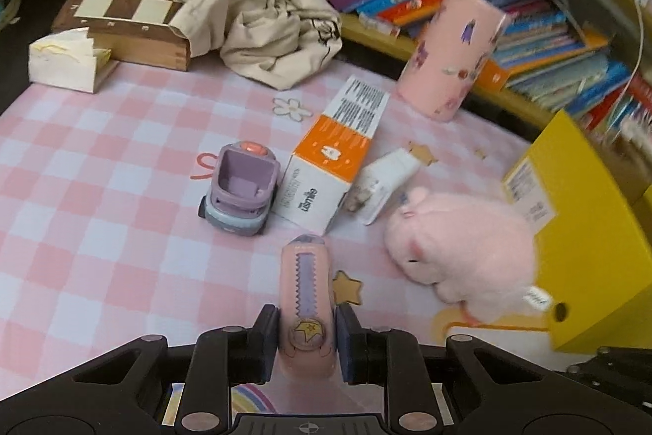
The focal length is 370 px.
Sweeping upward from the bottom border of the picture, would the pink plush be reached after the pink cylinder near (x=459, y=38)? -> no
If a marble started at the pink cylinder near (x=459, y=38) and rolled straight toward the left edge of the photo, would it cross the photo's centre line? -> yes
